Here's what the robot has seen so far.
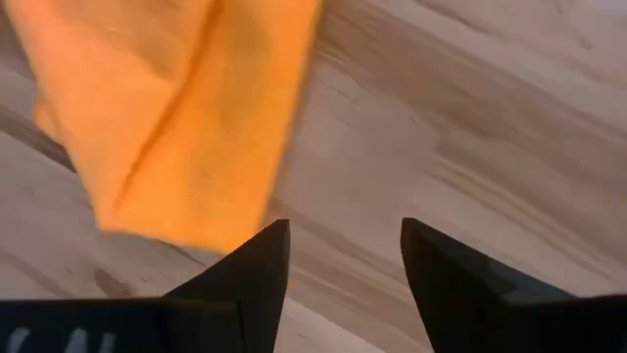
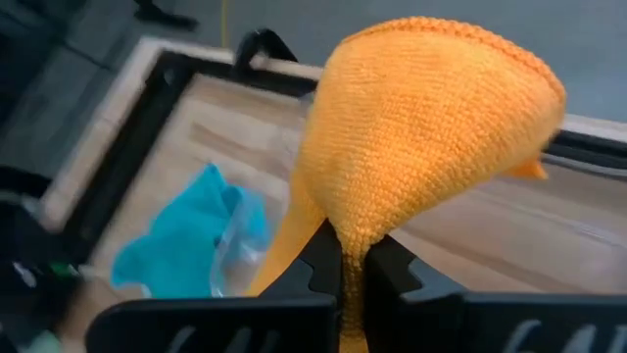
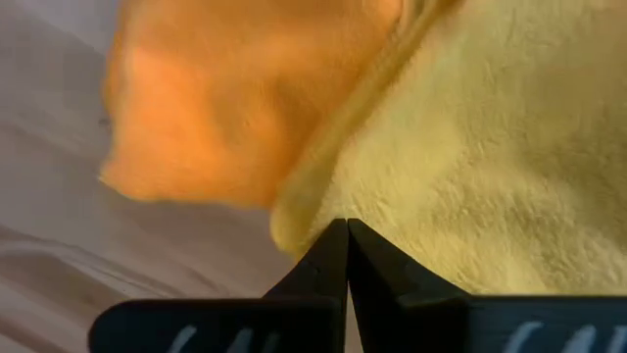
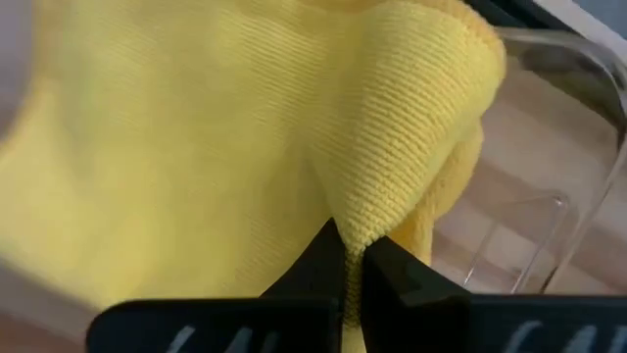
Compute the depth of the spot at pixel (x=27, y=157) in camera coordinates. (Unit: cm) 18.2 centimetres
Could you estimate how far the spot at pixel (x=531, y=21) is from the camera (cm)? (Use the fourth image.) 20.0 centimetres
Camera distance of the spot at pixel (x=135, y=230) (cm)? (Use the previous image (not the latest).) 18.9 centimetres
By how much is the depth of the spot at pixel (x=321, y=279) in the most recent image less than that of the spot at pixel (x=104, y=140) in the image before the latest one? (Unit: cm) 11.1 centimetres
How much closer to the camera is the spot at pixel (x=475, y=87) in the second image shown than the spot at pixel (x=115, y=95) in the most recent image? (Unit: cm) 8.5 centimetres
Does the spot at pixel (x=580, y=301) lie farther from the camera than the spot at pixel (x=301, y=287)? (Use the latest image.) No
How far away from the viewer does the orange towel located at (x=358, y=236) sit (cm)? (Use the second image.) 8.8 centimetres
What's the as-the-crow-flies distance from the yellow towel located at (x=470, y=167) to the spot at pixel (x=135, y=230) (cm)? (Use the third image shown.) 18.9 centimetres
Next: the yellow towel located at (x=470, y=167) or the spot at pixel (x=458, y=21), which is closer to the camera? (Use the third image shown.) The spot at pixel (x=458, y=21)
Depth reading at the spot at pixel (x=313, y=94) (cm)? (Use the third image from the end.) 36.2 centimetres
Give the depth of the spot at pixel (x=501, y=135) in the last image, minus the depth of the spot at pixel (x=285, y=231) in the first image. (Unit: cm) 12.2 centimetres
